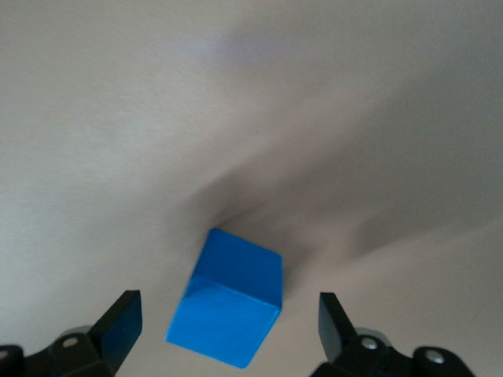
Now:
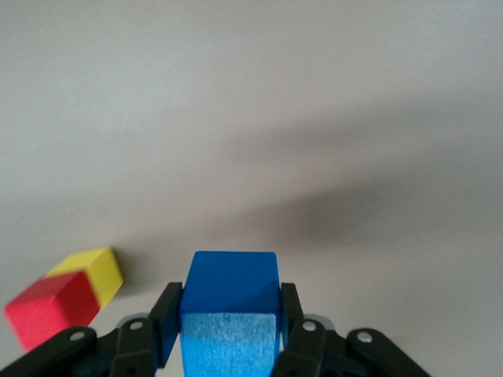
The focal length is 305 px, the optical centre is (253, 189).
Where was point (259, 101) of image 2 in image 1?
[95, 274]
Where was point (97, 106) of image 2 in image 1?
out of view
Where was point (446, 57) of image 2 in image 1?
[334, 120]
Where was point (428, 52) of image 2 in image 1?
[300, 124]
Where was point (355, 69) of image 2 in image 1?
[196, 192]
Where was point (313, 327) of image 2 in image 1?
on the gripper
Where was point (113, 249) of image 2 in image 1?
out of view
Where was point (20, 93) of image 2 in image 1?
out of view
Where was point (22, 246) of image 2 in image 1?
out of view
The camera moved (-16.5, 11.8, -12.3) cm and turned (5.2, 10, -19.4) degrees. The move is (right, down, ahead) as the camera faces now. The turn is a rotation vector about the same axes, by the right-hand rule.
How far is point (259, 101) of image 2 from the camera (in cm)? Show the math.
Match in image 1: (95, 274)
Lens distortion: small
Without the rotation = (95, 274) rotated by (-5.2, -10, 19.4) degrees = (-13, 240)
Shift in x = -13 - 259 = -272 px
Pixels from centre = -13 - 253 = -266 px
Depth = (focal length * move right - pixels from centre * move ahead) / shift = (305 * (-16.5) - (-266) * (-12.3)) / (-272) = (-5032.5 - 3271.8) / (-272) = -8304.3 / (-272) = 30.5 cm
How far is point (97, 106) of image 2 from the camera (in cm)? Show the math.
Match in image 1: out of view, so can't triangulate
Estimated depth: about 30.4 cm
